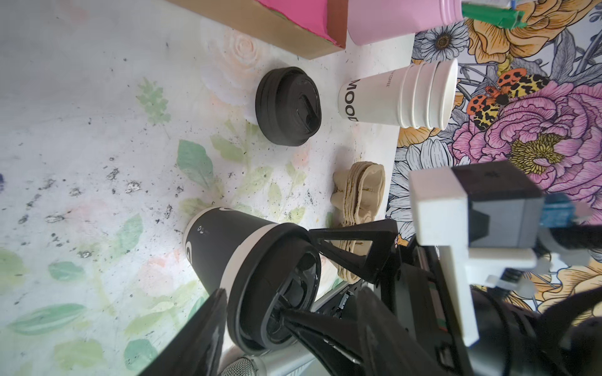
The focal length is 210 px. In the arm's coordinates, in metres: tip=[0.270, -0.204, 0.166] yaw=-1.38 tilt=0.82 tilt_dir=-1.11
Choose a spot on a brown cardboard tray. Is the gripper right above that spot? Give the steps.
Brown cardboard tray: pixel (260, 29)
Spot straight below the gripper: (174, 205)
Offset right in the image ≈ 0.099 m
Offset up in the image ≈ 0.157 m
Image right, in the arm's axes = (cos(yaw), sin(yaw)) = (cos(-1.38), sin(-1.38)) = (0.190, -0.982)
Image up, in the arm's axes = (-sin(yaw), cos(yaw)) = (0.982, 0.190)
Move = offset right · image right + offset up · image up = 0.099 · (0.190, -0.982) + 0.157 · (0.982, 0.190) = (0.173, -0.067) m
Goal = tip + move = (0.270, -0.204) + (0.173, -0.067) = (0.443, -0.271) m
Distance to move = √(0.173² + (-0.067)²) = 0.186 m
Lined up (within 0.02 m)? 0.186 ≥ 0.02, so no
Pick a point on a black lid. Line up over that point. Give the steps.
Black lid: pixel (247, 286)
Spot straight below the gripper: (174, 205)
Offset right in the image ≈ 0.003 m
Offset up in the image ≈ -0.021 m
Image right, in the arm's axes = (cos(yaw), sin(yaw)) = (cos(-1.38), sin(-1.38)) = (0.190, -0.982)
Image up, in the arm's axes = (-sin(yaw), cos(yaw)) = (0.982, 0.190)
Move = offset right · image right + offset up · image up = 0.003 · (0.190, -0.982) + (-0.021) · (0.982, 0.190) = (-0.020, -0.007) m
Goal = tip + move = (0.270, -0.204) + (-0.020, -0.007) = (0.250, -0.211) m
Distance to move = √((-0.020)² + (-0.007)²) = 0.021 m
Lined up to begin with (within 0.02 m)? 0.021 ≥ 0.02, so no
